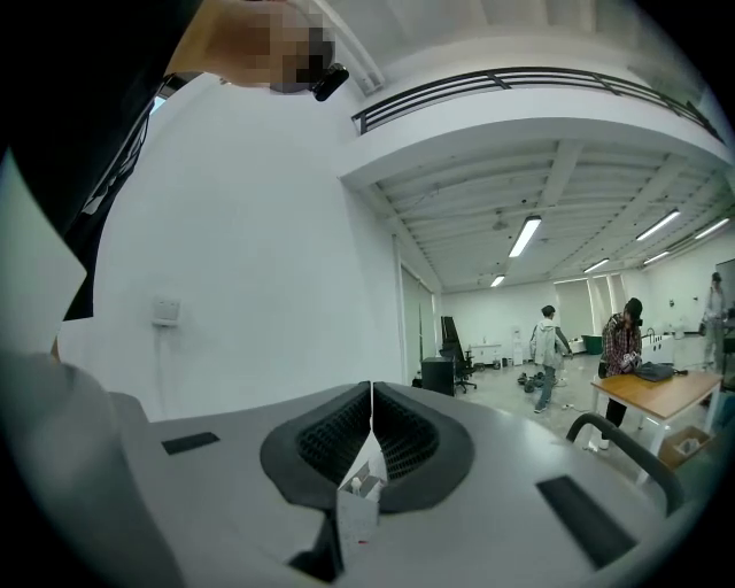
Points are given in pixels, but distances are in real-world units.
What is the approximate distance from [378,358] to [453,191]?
6.198 ft

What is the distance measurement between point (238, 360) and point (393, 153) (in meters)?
1.462

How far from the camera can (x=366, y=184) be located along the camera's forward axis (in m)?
1.282

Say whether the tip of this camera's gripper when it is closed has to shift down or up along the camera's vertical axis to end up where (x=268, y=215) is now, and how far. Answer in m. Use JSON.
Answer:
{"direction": "up", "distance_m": 0.427}

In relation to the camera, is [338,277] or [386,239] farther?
[386,239]

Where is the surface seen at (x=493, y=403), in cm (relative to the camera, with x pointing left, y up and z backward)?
(-215.3, -192.2, -242.3)

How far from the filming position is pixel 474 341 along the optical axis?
15.226ft

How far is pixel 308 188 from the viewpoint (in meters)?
0.916

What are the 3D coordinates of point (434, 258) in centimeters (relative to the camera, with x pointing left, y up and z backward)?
(-129.6, 78.3, -345.8)

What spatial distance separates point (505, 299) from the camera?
4406 millimetres

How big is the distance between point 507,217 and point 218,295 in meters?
3.019

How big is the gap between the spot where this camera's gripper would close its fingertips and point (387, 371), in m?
1.618

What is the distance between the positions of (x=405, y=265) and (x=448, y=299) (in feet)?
9.624

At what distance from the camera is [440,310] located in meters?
4.972

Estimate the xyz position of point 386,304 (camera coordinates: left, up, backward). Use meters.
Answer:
(-0.138, -0.087, -1.729)

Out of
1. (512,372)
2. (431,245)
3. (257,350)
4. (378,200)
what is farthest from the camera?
(512,372)

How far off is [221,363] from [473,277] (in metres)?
5.270

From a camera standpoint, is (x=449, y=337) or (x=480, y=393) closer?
(x=480, y=393)

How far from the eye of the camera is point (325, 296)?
97.5cm

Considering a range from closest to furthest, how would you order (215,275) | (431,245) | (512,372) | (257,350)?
(215,275), (257,350), (431,245), (512,372)

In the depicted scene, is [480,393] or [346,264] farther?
[480,393]

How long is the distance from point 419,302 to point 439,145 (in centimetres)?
318.3

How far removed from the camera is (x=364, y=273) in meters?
1.403

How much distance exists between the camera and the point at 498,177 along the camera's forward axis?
1309mm

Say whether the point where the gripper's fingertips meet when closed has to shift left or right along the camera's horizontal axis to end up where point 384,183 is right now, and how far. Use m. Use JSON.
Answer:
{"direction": "right", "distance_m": 0.122}

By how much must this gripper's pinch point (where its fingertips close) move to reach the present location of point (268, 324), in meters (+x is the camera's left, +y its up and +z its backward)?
(0.426, -0.063, -0.540)

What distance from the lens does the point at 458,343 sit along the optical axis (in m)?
4.573
